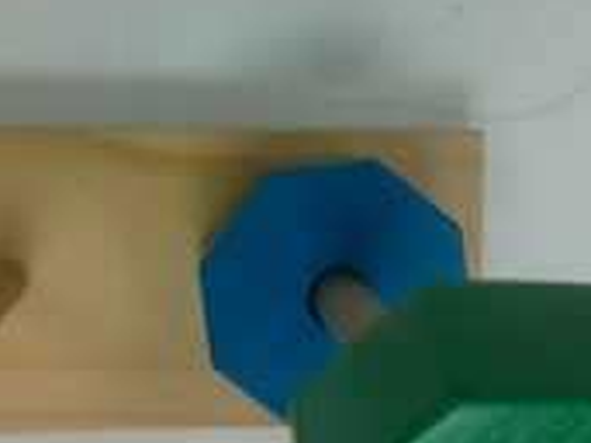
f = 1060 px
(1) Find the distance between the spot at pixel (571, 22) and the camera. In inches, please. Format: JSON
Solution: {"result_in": 12.5}
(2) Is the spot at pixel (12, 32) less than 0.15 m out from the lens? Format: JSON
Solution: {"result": false}
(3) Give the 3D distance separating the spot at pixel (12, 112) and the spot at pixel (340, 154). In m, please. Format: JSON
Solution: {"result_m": 0.096}
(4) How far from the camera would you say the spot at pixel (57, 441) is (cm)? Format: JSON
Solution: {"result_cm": 31.7}
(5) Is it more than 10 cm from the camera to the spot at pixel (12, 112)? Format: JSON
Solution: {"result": true}
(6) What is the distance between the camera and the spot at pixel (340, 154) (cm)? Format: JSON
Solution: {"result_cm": 30.0}
